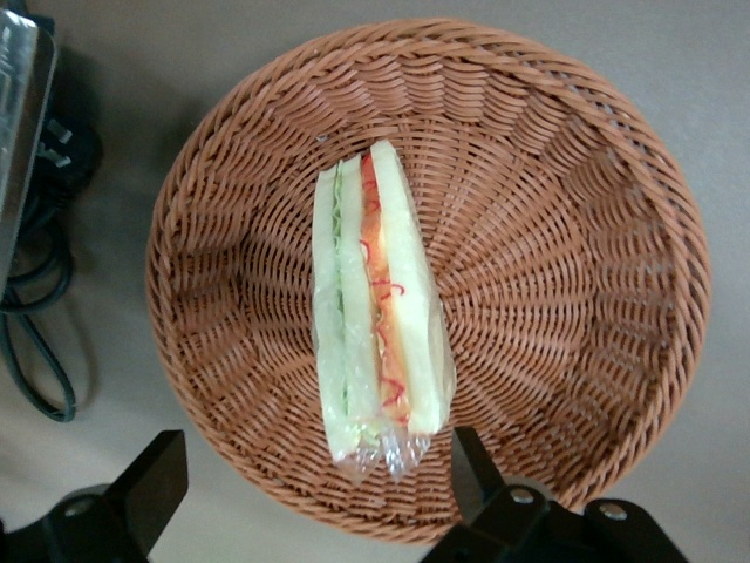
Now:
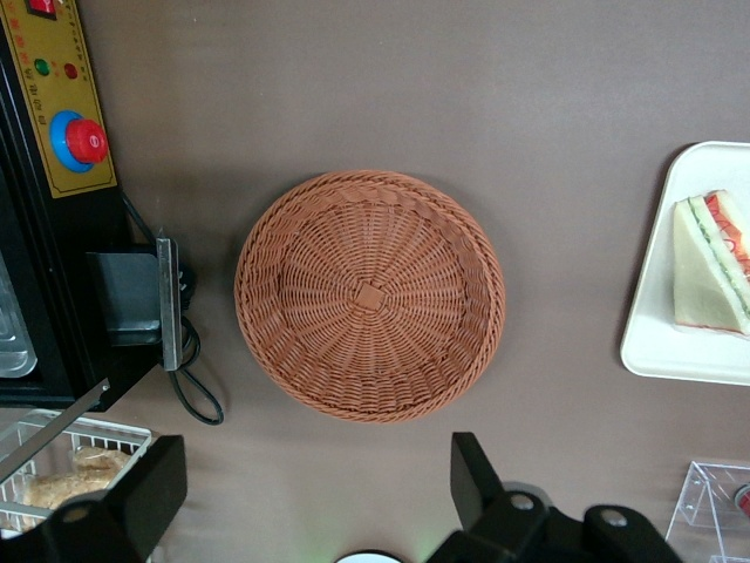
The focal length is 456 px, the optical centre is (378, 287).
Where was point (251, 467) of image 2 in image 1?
hidden
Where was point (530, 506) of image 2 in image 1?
on the gripper
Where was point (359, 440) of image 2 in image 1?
[289, 521]
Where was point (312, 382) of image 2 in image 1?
[247, 420]
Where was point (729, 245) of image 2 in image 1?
out of view
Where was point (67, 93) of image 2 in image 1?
out of view
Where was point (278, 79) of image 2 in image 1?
out of view
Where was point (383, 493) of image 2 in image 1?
out of view
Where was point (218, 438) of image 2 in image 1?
[57, 440]
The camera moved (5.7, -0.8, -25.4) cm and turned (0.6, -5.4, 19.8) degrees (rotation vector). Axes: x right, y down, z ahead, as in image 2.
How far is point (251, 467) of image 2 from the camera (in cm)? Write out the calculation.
Same point in image 1: hidden, so can't triangulate
Depth ≈ 65.8 cm
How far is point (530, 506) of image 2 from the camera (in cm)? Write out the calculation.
Same point in image 1: it moves with the camera, so can't triangulate
Depth ≈ 10.2 cm
